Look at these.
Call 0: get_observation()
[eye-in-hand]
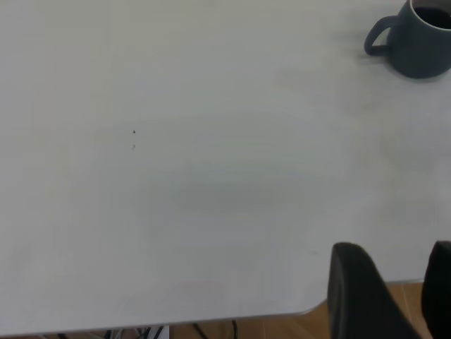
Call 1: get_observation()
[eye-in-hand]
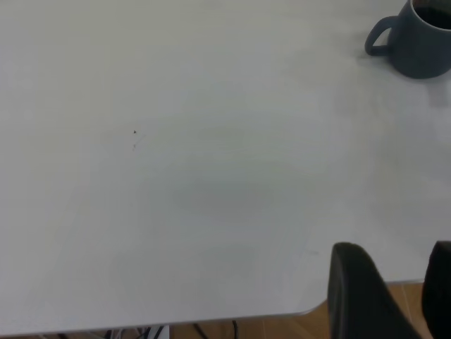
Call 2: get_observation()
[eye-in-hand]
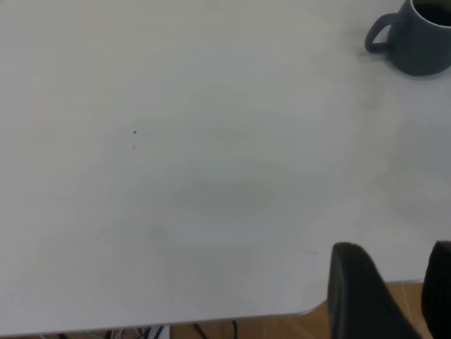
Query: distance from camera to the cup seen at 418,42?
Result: 516 mm.
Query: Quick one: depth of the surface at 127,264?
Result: 475 mm.
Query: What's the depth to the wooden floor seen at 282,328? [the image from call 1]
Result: 1268 mm.
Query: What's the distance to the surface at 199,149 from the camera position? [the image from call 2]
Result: 532 mm.
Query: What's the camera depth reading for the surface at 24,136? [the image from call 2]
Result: 546 mm.
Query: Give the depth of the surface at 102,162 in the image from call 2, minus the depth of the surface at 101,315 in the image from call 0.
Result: 74 mm.
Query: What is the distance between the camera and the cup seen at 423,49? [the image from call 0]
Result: 520 mm.
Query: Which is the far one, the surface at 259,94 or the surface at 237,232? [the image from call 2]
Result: The surface at 259,94.
